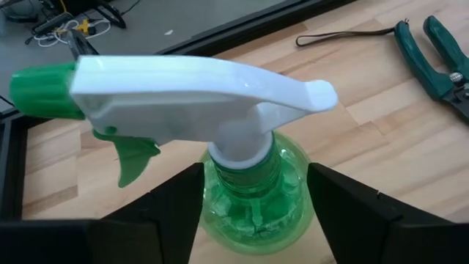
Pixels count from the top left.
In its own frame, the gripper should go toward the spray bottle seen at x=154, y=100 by 3 cm left and 4 cm up.
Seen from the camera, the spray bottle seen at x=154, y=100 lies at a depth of 7 cm.
